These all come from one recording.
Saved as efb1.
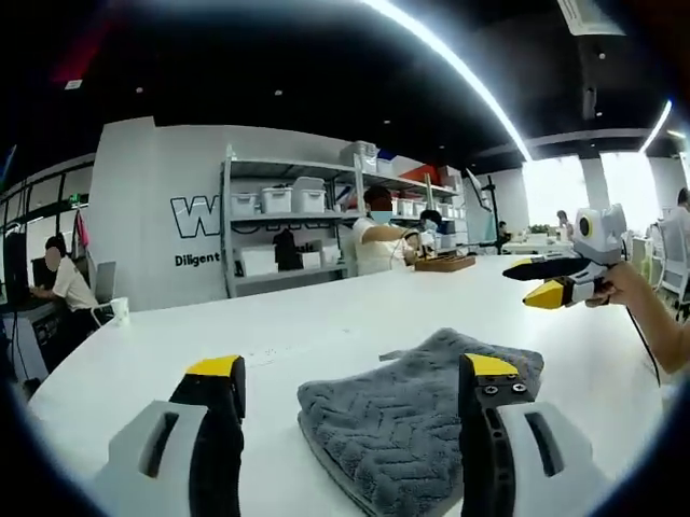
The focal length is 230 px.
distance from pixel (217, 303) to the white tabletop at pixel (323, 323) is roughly 21 in
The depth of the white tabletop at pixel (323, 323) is 21 in.
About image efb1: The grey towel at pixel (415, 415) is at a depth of 6 in.
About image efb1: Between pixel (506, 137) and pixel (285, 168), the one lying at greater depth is pixel (506, 137).
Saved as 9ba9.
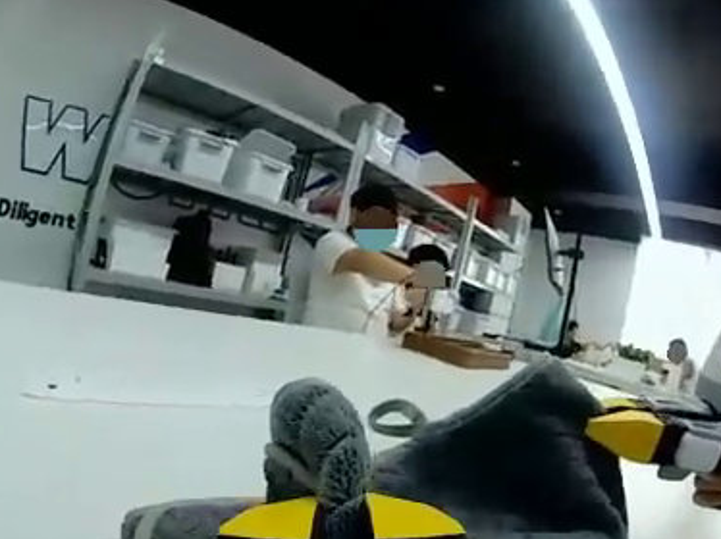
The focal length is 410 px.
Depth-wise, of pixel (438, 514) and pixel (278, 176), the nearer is pixel (438, 514).
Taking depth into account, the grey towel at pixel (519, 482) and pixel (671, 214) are 238 in apart.
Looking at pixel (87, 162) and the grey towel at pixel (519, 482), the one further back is pixel (87, 162).
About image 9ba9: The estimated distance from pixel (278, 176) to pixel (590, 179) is 151 in.
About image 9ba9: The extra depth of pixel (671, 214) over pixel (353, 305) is 114 in.
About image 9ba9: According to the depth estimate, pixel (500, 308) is 195 in from the camera.
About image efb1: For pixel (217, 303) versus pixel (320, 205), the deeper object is pixel (320, 205).
